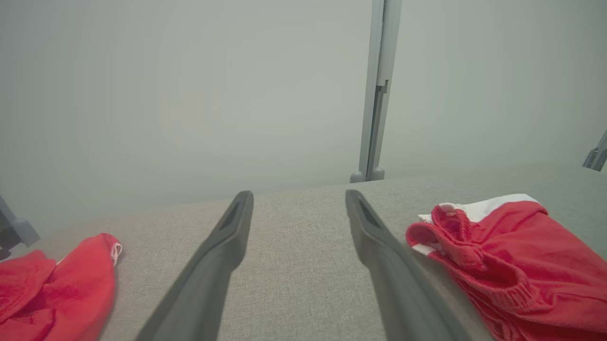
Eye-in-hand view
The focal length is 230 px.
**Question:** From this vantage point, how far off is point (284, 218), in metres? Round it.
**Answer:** 0.33 m from the camera.

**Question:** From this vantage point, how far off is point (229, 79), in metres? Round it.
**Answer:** 0.55 m from the camera.

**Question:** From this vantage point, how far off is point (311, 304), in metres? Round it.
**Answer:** 0.21 m from the camera.

